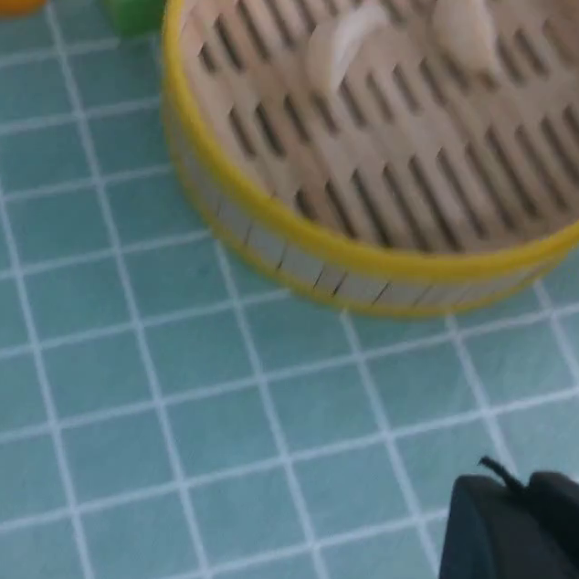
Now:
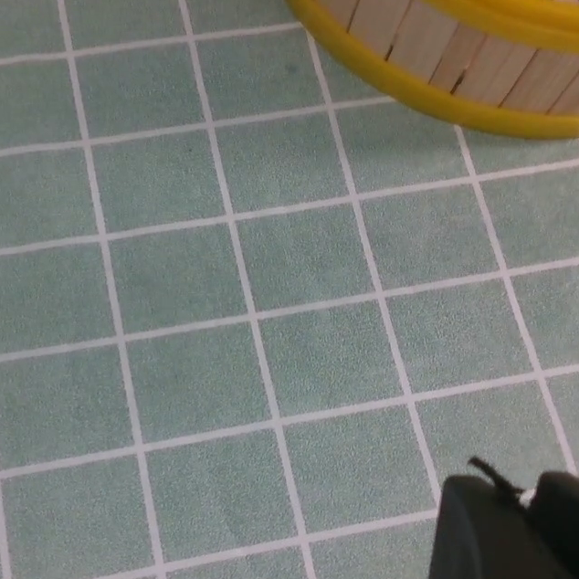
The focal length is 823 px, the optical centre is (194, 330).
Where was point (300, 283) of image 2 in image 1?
[217, 458]
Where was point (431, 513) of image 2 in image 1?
out of view
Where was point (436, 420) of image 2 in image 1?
[329, 570]
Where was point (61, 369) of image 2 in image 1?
[22, 546]
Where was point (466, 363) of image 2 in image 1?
[353, 519]
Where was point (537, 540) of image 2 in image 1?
on the gripper
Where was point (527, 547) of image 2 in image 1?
on the gripper
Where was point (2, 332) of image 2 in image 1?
out of view
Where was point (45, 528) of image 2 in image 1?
out of view
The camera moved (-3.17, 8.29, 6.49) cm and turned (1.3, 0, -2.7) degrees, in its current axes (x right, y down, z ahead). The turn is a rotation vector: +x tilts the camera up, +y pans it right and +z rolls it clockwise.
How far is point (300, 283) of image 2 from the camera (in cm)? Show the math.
Same point in image 1: (217, 458)
Lens distortion: small
Without the rotation = (217, 458) rotated by (-1.3, 0, 2.7) degrees = (211, 478)
Parallax in y = 478 - 283 = 195 px
Pixels from centre = 478 - 330 = 148 px
Depth = (focal length · move down - pixels from centre · move ahead) / parallax = (823 · 8.29 - 148 · 6.49) / 195 = (6822.67 - 960.52) / 195 = 5862.15 / 195 = 30.1 cm
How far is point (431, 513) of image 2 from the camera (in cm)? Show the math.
Same point in image 1: out of view, so can't triangulate
Estimated depth ≈ 27.8 cm
